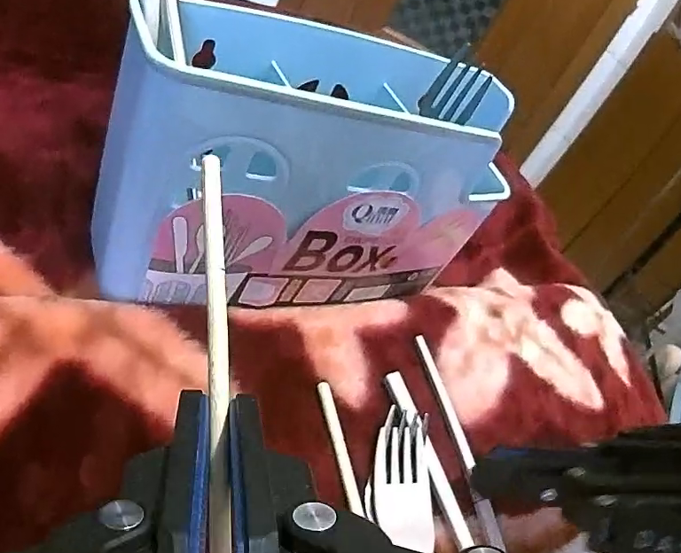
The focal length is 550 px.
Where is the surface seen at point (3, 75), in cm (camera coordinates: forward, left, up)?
(25.6, 18.9, 11.8)

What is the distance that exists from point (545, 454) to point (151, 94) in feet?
0.676

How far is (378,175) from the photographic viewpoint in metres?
0.204

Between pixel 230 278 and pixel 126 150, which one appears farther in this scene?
pixel 230 278

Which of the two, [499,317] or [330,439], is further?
[499,317]

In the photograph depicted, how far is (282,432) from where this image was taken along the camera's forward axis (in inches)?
8.10

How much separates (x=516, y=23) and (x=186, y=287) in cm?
143.6

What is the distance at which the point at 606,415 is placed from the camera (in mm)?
316

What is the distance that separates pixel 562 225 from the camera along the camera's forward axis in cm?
132.0

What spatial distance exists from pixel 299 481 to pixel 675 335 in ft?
2.270

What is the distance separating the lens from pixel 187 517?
80 mm

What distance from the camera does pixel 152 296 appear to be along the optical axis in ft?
0.715

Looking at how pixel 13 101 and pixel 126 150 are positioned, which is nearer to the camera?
pixel 126 150

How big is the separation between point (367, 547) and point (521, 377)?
0.243m

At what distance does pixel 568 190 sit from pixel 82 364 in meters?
1.387

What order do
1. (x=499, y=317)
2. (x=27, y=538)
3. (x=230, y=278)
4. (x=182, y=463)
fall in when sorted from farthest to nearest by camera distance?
(x=499, y=317) → (x=230, y=278) → (x=27, y=538) → (x=182, y=463)

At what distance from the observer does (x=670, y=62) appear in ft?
3.494

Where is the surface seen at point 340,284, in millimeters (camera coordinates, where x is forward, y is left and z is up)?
(257, 0, -4)

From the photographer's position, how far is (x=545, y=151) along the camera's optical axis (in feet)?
5.085

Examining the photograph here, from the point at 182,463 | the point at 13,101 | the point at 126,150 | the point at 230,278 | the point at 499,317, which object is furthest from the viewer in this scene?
the point at 499,317

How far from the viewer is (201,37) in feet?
0.639

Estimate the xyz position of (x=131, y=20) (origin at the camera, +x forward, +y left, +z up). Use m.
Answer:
(0.157, 0.066, 0.085)

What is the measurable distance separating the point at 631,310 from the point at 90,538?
76.4 centimetres
